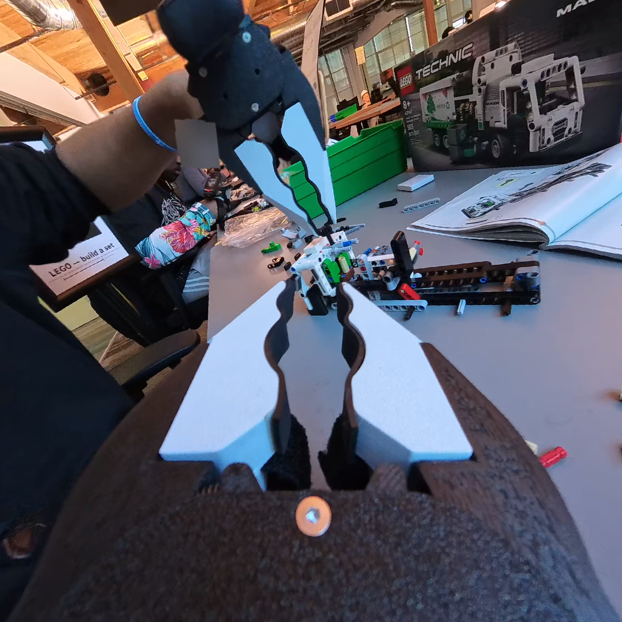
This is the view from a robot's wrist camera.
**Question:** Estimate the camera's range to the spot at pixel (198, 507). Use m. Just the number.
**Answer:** 0.051

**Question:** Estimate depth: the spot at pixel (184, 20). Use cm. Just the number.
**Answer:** 15.0

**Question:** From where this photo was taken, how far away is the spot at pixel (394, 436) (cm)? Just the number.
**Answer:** 6.5

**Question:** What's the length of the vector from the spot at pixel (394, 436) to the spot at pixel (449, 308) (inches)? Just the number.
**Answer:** 8.3

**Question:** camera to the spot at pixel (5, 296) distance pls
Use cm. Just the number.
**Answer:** 29.8

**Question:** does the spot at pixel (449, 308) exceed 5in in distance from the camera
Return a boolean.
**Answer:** True

